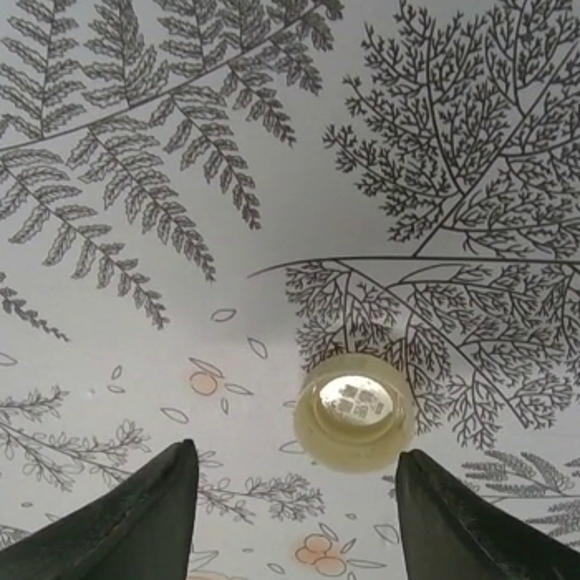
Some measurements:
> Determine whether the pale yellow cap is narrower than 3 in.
Yep
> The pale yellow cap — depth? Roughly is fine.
7 in
